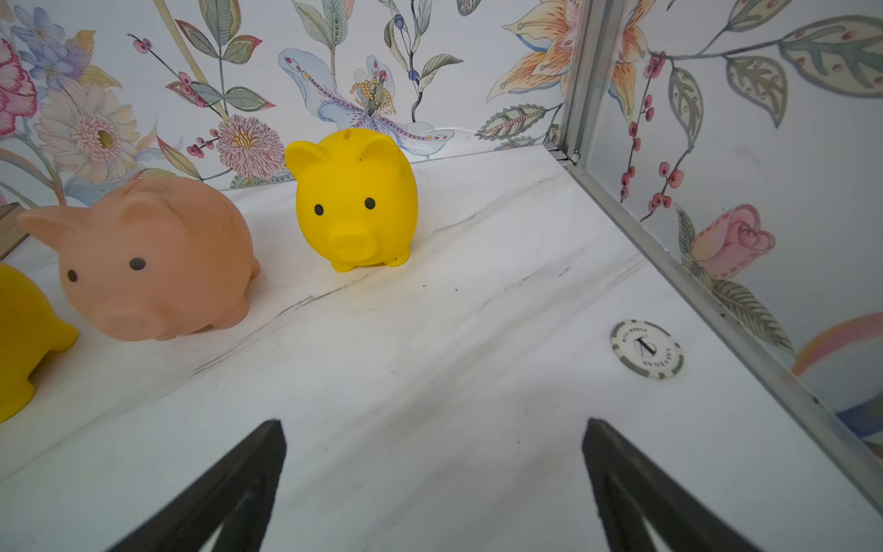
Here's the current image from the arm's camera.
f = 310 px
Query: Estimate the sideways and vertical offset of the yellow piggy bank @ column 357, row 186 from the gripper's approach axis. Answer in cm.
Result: left: 5.4 centimeters, up: 3.7 centimeters
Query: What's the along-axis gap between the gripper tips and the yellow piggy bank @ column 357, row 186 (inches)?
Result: 6.1 inches
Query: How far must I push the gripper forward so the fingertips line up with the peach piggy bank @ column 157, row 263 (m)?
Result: 0.103 meters
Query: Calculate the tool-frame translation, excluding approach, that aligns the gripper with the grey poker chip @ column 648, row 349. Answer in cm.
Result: right: 14.2 centimeters, down: 5.0 centimeters
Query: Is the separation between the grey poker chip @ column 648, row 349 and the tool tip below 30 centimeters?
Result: yes
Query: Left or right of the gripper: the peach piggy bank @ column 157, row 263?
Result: left
